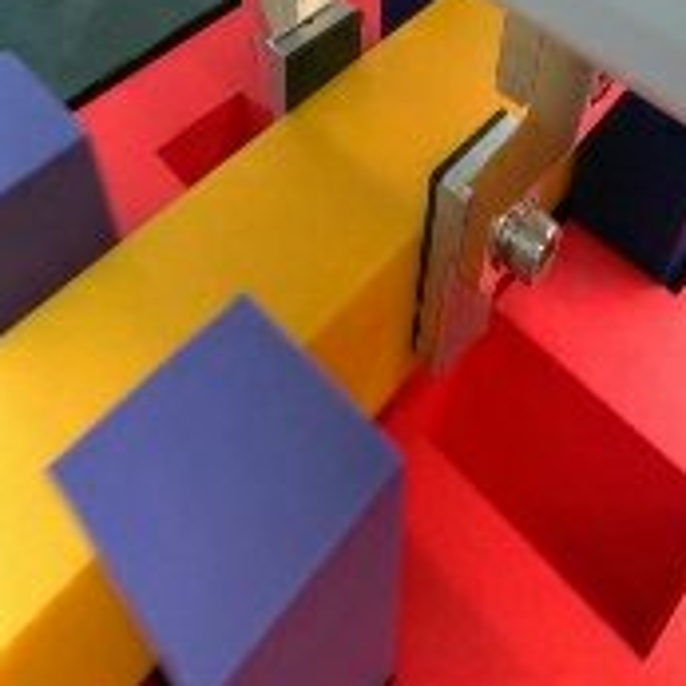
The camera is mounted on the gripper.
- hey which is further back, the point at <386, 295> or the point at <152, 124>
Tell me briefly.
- Looks like the point at <152, 124>.
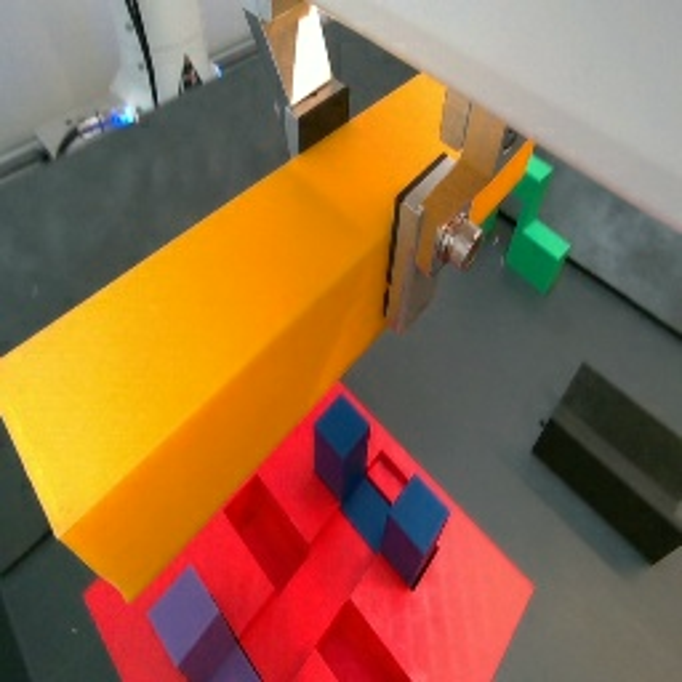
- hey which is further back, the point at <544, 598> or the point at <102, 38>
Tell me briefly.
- Looks like the point at <102, 38>.
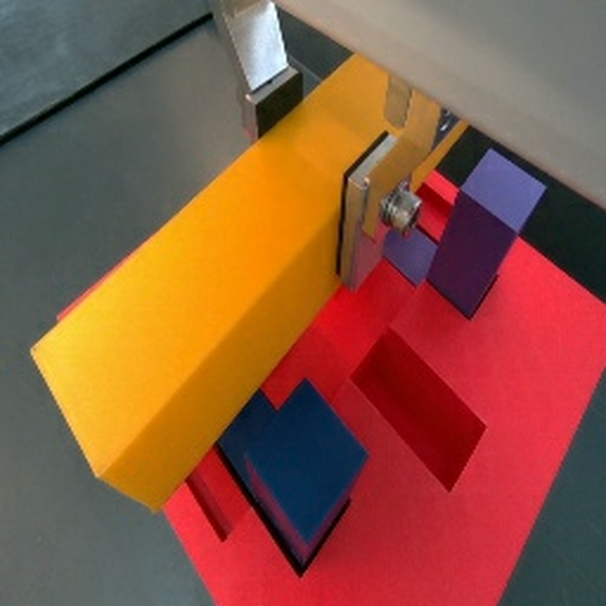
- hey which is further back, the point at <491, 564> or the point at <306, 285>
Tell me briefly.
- Looks like the point at <491, 564>.
